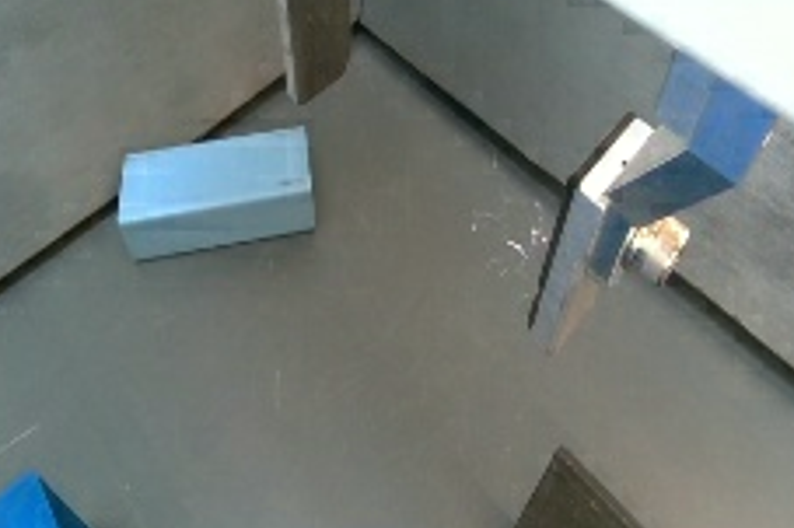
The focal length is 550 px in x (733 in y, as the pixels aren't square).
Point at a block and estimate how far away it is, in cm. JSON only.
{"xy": [246, 190], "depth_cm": 28.8}
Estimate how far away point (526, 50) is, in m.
0.327
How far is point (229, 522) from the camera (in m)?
0.233
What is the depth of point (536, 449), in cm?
24.9
